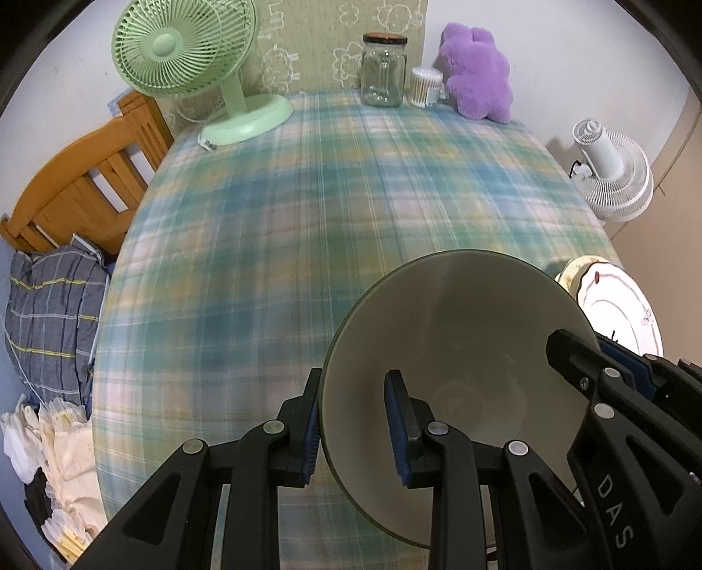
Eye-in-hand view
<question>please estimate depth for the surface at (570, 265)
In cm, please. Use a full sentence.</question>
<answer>The estimated depth of the surface at (570, 265) from the camera is 19.8 cm.</answer>
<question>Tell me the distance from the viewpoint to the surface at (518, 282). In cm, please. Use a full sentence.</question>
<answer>The camera is separated from the surface at (518, 282) by 11.3 cm.</answer>
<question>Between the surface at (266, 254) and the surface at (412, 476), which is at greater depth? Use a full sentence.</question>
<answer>Comparing the surface at (412, 476) and the surface at (266, 254), the more distant object is the surface at (266, 254).</answer>
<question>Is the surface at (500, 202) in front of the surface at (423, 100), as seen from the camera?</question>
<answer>Yes</answer>
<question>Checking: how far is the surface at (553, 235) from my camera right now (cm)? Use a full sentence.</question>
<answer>From the lens, the surface at (553, 235) is about 26.2 cm away.</answer>
